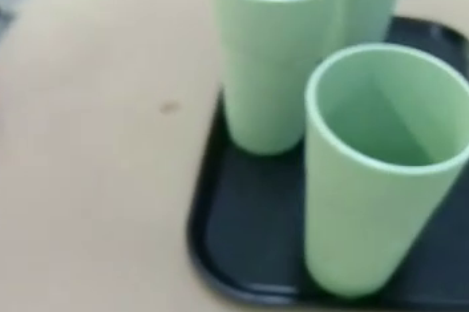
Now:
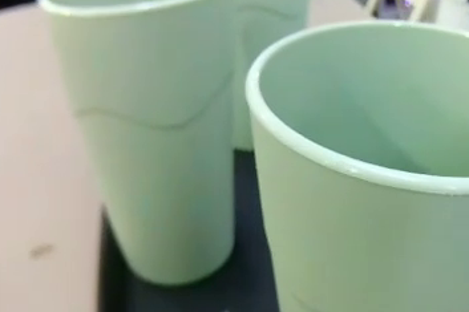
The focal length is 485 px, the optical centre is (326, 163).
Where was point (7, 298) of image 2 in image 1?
[139, 135]
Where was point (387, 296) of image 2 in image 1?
[347, 197]
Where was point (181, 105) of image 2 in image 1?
[287, 54]
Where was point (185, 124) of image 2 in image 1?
[287, 63]
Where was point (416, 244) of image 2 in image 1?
[358, 180]
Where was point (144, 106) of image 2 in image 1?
[264, 50]
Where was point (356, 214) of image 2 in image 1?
[337, 161]
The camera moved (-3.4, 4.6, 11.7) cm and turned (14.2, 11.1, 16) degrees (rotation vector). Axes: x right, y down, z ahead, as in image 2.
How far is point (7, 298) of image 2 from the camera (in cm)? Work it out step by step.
Same point in image 1: (139, 135)
Lens distortion: too large to triangulate
Depth by eye ≈ 23.3 cm
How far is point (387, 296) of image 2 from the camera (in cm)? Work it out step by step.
Same point in image 1: (347, 197)
Lens distortion: small
Without the rotation = (347, 197) rotated by (-14.2, -11.1, -16) degrees = (279, 328)
Parallax in x = 279 - 387 = -108 px
Pixels from centre = 279 - 326 = -47 px
Depth = (focal length × move right - pixels from centre × move ahead) / parallax = (485 × (-3.4) - (-47) × 11.7) / (-108) = (-1649 - (-549.9)) / (-108) = -1099.1 / (-108) = 10.2 cm
